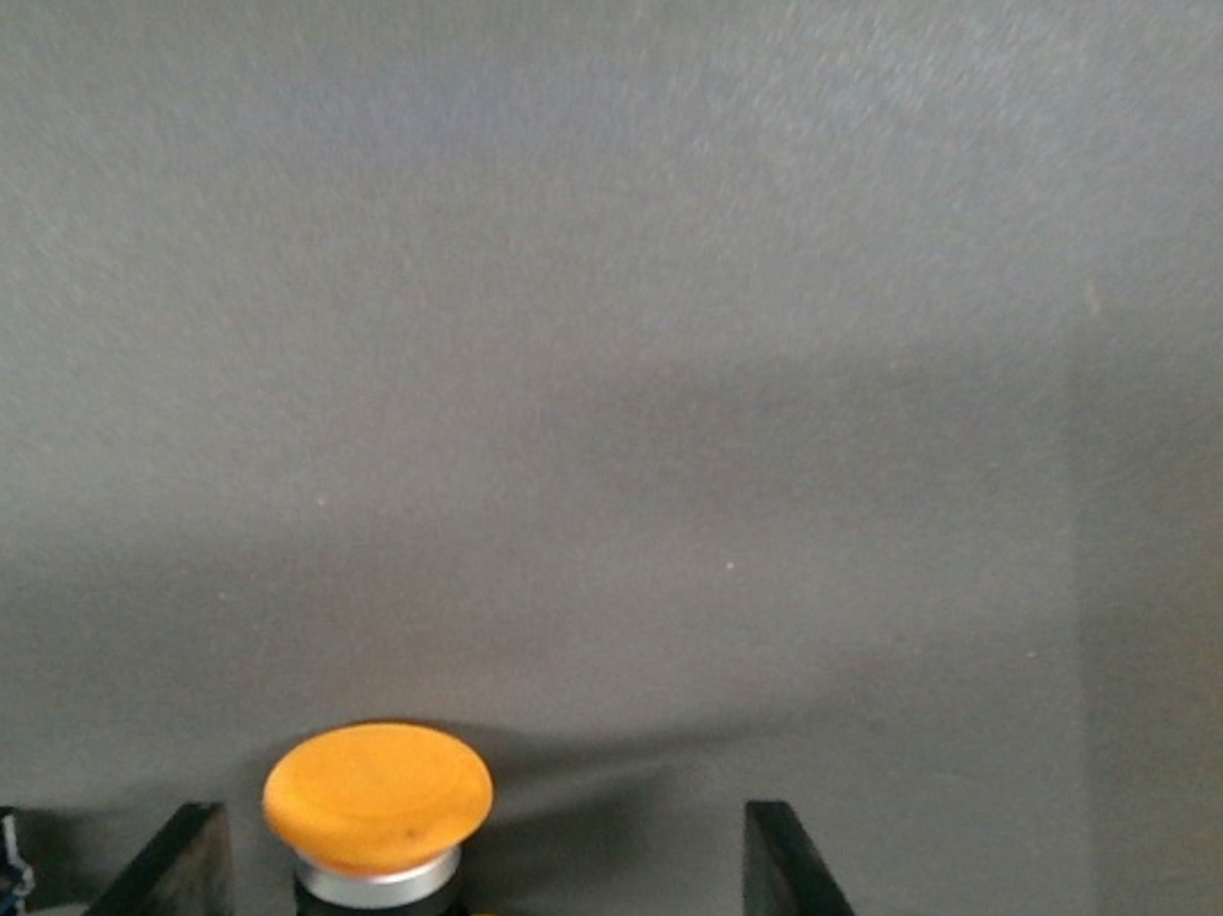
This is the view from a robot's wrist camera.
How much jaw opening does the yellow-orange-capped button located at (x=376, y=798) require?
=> approximately 1.6 in
